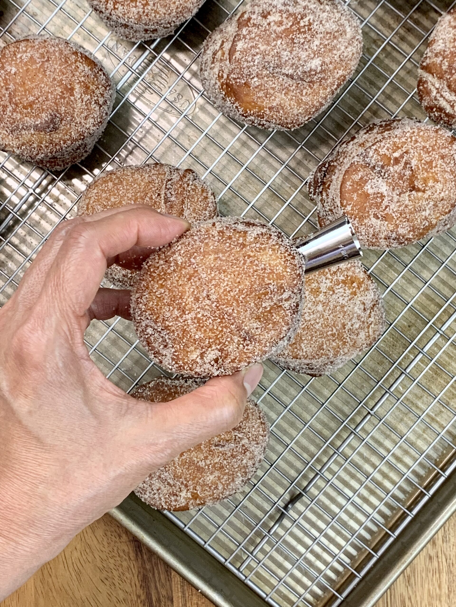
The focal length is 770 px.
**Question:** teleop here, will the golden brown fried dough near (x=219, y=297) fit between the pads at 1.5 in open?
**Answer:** No

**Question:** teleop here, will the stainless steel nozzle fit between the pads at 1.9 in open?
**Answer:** Yes

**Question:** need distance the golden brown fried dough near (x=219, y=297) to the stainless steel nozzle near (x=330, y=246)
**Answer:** Approx. 2.5 in

